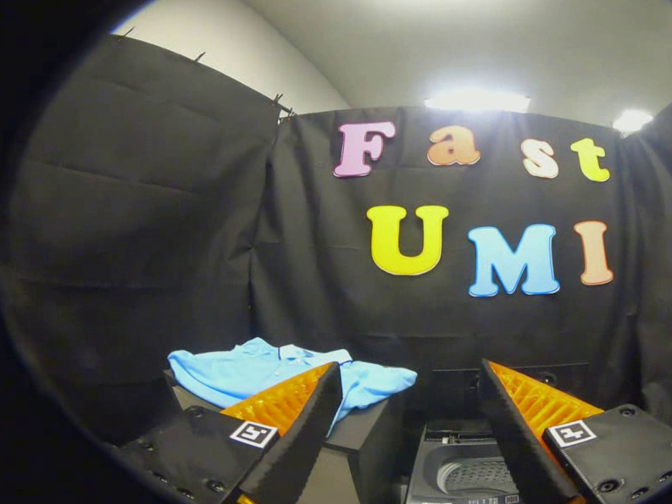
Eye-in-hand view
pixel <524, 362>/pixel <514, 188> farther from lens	pixel <514, 188>
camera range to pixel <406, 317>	0.998 metres
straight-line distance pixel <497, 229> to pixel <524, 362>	0.606 metres
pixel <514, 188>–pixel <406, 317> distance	0.742 metres
